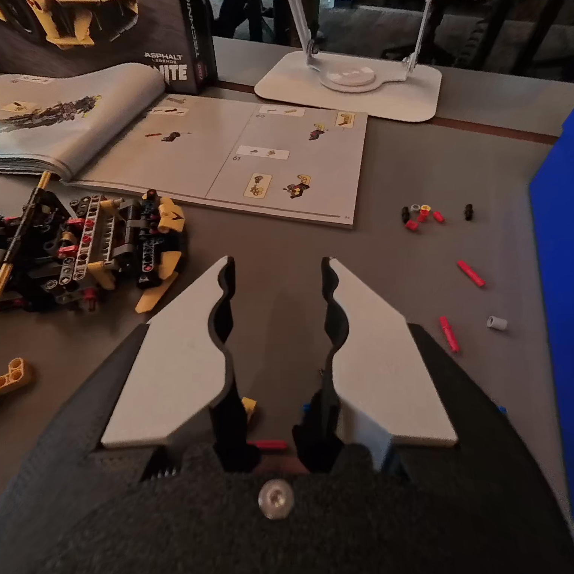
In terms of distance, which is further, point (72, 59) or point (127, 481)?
point (72, 59)

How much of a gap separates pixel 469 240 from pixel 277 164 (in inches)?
7.27

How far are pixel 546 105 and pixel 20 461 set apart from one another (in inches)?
23.24

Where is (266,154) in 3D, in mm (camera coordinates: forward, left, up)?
(308, 21, 134)

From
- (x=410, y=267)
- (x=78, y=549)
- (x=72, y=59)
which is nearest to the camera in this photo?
(x=78, y=549)

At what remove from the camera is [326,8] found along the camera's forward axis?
2.838 metres

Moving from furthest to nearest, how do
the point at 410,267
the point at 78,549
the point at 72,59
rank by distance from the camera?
the point at 72,59, the point at 410,267, the point at 78,549

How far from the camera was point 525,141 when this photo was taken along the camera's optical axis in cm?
32.6

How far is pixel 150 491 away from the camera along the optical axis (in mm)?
50

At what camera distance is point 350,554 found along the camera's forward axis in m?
0.043

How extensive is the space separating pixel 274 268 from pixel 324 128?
205mm

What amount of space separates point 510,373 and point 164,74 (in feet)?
1.538

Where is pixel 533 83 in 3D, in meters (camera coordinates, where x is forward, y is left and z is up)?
(0.411, -0.328, 0.271)

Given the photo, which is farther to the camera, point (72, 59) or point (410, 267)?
point (72, 59)

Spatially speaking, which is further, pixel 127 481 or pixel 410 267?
pixel 410 267

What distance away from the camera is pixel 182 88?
15.20 inches

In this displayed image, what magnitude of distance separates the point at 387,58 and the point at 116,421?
2618 mm

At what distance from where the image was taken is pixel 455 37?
216.8cm

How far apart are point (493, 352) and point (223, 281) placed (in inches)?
6.75

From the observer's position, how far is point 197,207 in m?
0.264

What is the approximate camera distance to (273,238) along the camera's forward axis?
0.242 meters

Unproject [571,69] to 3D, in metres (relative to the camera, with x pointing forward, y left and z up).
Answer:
(1.745, -1.604, 1.229)

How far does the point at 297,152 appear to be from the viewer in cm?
31.1
